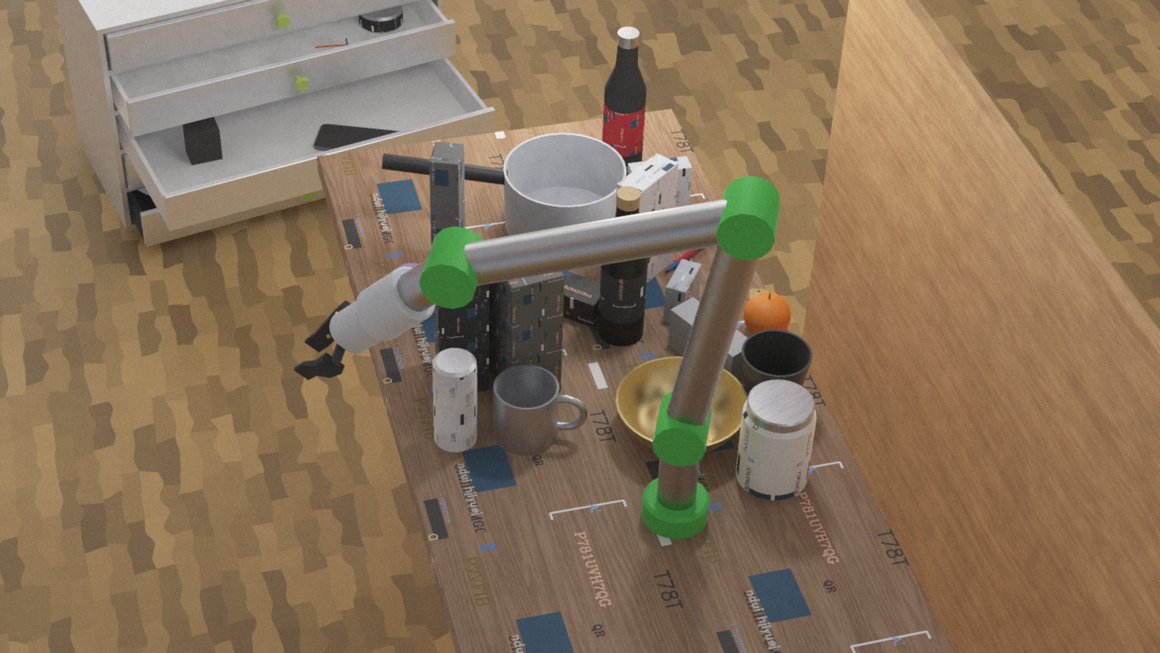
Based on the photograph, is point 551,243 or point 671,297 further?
point 671,297

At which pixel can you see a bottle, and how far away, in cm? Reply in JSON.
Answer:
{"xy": [623, 287], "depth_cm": 257.8}

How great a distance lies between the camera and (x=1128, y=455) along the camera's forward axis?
2.38 meters

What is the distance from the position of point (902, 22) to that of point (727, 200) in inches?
33.76

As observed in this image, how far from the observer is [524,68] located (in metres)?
4.27

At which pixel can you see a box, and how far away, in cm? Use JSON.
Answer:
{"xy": [682, 286], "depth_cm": 264.7}

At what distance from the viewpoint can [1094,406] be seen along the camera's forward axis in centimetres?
245.0

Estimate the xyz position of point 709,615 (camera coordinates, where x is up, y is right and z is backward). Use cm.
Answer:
(-33.1, 14.9, -230.3)

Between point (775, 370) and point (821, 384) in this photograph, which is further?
point (821, 384)

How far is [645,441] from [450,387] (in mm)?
248

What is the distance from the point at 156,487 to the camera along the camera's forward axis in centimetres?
331.5

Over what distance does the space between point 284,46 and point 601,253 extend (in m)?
1.85

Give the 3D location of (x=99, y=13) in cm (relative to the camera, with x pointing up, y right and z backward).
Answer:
(55.5, -85.4, -356.3)

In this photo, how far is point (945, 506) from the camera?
2.96m

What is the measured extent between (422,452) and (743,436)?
0.40 meters

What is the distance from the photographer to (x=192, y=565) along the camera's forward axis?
125.57 inches

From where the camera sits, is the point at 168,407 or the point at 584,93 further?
the point at 584,93

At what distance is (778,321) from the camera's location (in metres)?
2.63

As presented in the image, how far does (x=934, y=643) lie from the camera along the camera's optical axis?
2.28m
